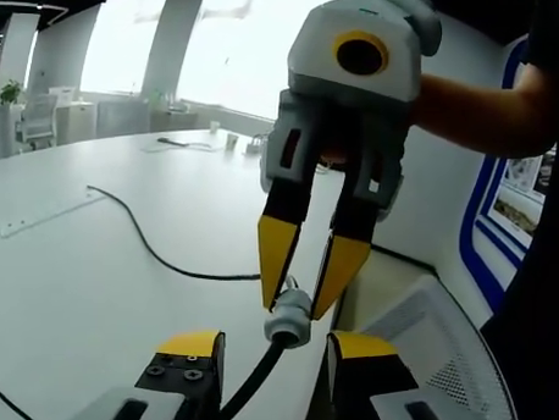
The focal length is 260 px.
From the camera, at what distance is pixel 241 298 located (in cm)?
37.6

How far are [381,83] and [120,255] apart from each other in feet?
1.439

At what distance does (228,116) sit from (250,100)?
30.1 centimetres

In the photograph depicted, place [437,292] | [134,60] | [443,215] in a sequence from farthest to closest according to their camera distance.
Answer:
[134,60], [443,215], [437,292]

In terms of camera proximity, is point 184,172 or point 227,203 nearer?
point 227,203

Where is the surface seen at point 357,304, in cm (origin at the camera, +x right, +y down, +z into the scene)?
(55.2, 66.6, 169.0)

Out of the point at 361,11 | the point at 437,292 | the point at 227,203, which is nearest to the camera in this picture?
the point at 361,11

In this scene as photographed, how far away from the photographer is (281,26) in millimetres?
2286

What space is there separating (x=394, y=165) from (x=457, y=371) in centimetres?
19.9

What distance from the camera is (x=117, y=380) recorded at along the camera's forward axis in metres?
0.188

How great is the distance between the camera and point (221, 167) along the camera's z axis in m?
1.020

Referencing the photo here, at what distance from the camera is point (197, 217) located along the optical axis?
58.0 cm

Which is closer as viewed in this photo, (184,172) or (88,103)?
(184,172)

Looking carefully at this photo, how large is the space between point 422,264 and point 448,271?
0.459 metres

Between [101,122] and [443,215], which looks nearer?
[101,122]

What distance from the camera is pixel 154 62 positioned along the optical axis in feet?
9.175

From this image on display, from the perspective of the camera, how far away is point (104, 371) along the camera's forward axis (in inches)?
7.46

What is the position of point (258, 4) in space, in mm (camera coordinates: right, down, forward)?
(-231, -2363, 2268)

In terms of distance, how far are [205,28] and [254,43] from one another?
2.475ft

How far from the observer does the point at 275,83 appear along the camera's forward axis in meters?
2.507

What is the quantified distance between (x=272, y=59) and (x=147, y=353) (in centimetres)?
282.2

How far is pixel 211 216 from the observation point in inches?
23.88

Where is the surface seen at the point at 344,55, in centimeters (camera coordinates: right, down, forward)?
(3.3, -7.9, 11.2)
